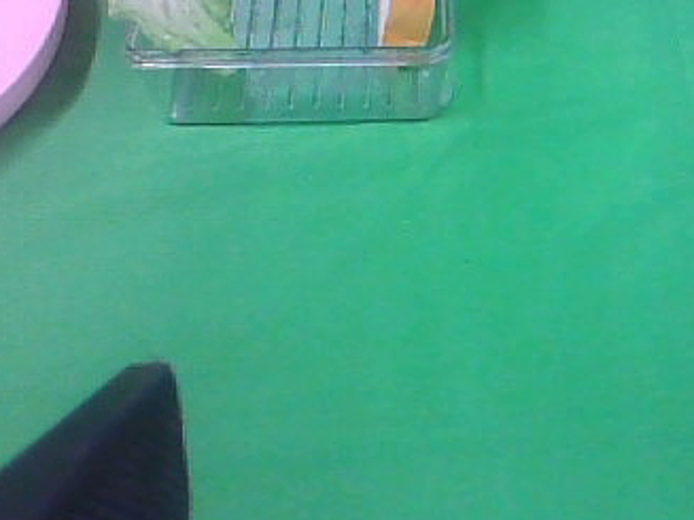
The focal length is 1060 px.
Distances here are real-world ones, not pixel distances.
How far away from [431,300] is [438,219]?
0.122 ft

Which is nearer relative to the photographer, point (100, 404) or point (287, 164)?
point (100, 404)

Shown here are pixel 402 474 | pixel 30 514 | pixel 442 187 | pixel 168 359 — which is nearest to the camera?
pixel 30 514

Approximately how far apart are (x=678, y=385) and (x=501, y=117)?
0.14 meters

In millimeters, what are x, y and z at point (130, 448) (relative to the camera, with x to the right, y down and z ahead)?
(-20, 17, 106)

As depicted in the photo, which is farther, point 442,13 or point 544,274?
point 442,13

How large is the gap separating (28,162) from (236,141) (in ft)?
0.27

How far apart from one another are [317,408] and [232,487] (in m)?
0.04

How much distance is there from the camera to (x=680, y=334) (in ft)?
1.26

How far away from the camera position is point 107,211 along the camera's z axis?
17.15 inches

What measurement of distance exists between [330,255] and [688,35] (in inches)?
7.84

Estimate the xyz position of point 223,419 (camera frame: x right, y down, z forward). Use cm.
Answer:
(-4.2, 5.4, 38.2)

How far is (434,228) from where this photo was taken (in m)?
0.42

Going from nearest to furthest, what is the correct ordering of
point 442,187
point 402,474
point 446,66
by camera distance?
point 402,474 < point 442,187 < point 446,66

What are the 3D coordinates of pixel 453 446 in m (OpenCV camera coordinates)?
(0.037, 0.063, 0.369)

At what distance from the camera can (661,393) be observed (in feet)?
1.23

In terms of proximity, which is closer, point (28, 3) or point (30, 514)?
point (30, 514)

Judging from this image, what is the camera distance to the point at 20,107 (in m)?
0.46

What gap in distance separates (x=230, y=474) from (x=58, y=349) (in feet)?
0.27

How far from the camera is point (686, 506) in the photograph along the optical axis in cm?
35.2

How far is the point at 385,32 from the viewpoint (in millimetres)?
448

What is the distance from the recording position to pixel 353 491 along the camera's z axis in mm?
364

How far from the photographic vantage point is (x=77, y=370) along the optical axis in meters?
0.40
